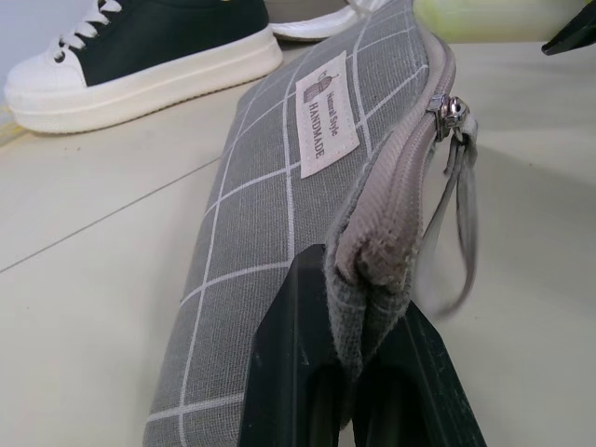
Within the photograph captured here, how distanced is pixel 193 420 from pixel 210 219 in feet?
0.26

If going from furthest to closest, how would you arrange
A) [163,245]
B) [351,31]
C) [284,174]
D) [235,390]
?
[163,245] > [351,31] > [284,174] > [235,390]

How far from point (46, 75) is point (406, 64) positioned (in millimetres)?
340

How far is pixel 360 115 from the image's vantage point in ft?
0.39

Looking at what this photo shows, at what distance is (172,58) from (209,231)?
25.8 centimetres

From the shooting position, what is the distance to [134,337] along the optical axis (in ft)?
0.50

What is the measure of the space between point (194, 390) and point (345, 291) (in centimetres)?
5.7

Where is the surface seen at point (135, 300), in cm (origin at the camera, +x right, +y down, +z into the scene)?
(-7.4, 3.5, 16.9)

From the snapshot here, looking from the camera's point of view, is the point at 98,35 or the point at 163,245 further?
the point at 98,35

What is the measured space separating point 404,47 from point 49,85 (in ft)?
1.09

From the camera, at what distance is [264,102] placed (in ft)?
0.58

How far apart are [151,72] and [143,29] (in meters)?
0.04

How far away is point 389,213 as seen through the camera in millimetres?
63

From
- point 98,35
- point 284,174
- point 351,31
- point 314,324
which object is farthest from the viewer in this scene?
point 98,35

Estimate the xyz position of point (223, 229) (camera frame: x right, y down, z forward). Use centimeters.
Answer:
(-2.7, 0.2, 13.4)

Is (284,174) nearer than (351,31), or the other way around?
(284,174)

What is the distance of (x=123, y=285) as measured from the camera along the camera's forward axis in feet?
0.58

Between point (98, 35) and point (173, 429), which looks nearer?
point (173, 429)

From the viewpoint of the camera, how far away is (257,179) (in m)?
0.14

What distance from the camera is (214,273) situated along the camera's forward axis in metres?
0.12

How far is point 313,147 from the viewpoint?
127mm

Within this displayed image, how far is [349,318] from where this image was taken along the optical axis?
0.06 metres

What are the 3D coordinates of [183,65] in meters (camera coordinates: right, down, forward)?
(-0.105, -0.148, 0.339)
